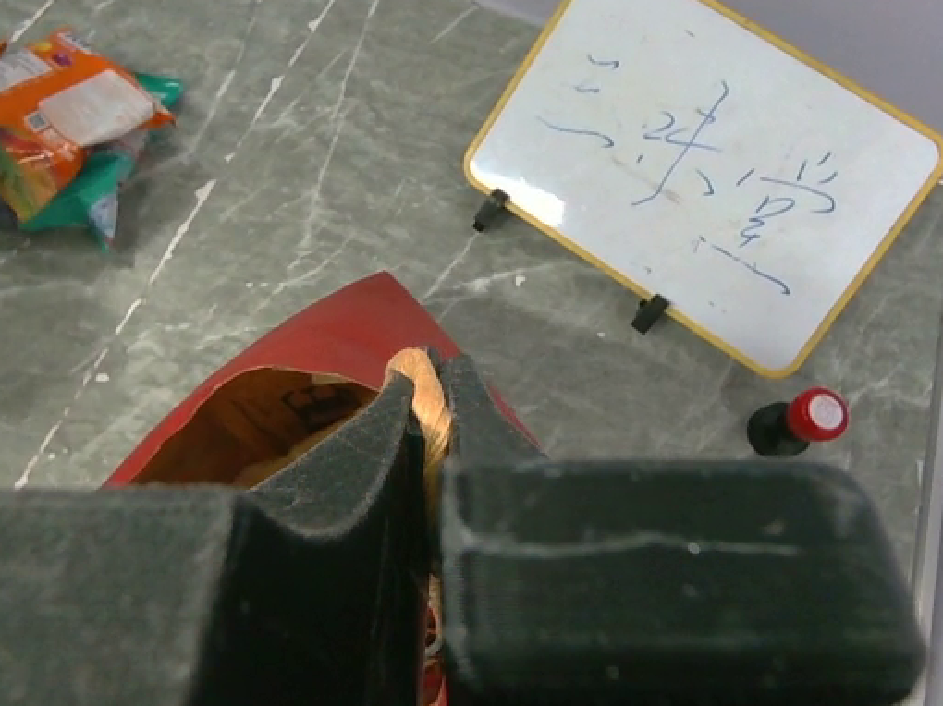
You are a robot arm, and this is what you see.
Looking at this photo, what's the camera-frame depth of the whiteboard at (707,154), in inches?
about 21.3 in

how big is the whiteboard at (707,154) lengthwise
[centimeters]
about 30.0 cm

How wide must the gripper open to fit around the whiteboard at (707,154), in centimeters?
about 21.1 cm

